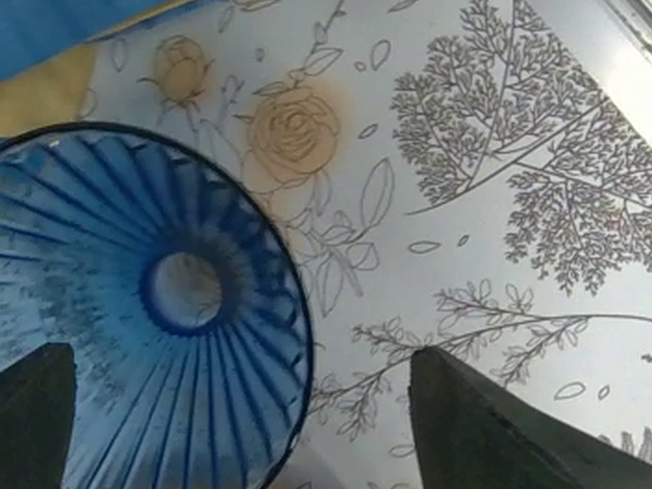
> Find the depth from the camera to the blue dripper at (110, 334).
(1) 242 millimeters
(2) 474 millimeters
1
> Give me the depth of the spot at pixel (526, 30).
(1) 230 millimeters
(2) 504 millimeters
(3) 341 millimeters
1
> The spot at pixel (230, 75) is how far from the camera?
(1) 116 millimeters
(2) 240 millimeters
2
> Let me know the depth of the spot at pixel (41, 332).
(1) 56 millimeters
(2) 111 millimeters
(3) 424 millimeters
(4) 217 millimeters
4
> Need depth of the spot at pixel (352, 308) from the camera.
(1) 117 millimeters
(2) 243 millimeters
2
